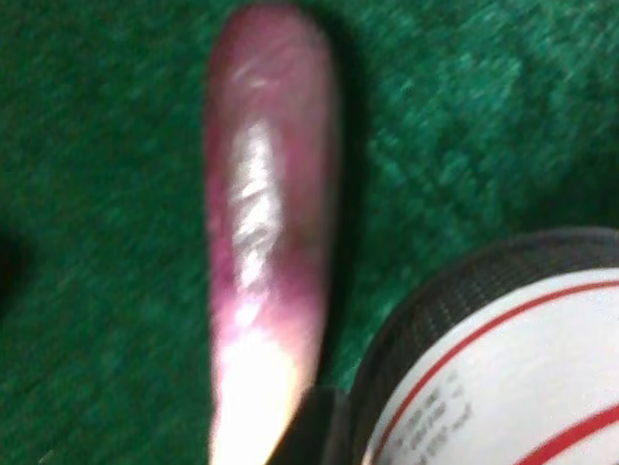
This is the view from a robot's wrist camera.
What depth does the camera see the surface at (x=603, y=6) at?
30.0 centimetres
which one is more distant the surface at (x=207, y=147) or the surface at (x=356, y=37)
the surface at (x=356, y=37)
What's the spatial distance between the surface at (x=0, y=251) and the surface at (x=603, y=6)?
22.6 centimetres
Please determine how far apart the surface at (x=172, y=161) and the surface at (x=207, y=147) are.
3.4 centimetres
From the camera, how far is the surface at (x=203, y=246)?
28.1 centimetres
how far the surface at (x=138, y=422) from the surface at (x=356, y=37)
15.0 centimetres
